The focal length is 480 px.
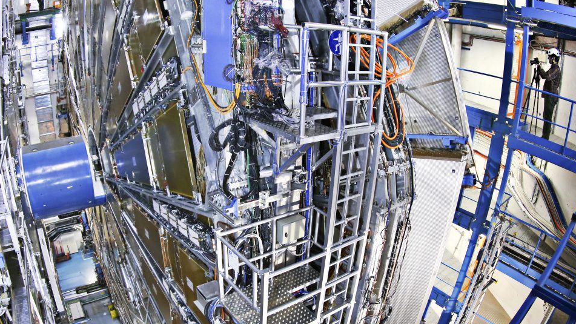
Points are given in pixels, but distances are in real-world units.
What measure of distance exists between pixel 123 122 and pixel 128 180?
2.71 feet

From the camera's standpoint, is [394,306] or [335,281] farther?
[394,306]

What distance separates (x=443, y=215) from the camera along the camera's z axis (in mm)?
8151

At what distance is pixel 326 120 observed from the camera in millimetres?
4844

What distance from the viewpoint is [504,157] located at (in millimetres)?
9166

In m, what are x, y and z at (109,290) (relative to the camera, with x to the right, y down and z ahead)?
(-4.10, 2.95, 10.54)

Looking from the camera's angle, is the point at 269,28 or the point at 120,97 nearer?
the point at 269,28

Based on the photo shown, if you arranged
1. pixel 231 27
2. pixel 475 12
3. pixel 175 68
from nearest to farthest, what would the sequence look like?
pixel 231 27 → pixel 175 68 → pixel 475 12

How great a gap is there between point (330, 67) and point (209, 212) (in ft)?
6.05

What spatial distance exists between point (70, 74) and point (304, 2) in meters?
7.73

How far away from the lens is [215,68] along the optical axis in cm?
428

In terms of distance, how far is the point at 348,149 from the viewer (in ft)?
15.2

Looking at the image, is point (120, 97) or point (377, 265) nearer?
point (377, 265)

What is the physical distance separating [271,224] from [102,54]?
165 inches

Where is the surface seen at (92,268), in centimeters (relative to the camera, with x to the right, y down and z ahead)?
(-508, 277, 1193)

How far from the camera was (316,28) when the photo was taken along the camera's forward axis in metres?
3.90

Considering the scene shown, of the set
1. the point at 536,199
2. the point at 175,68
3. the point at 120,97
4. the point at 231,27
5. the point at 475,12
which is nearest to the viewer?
the point at 231,27

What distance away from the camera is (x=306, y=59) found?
3.91 m

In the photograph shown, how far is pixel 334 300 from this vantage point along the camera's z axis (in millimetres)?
5152

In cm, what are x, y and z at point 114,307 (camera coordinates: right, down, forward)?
(-386, 323, 1019)

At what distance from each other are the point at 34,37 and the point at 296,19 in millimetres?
11470

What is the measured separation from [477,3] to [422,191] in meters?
3.19

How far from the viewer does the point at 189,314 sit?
5.64m
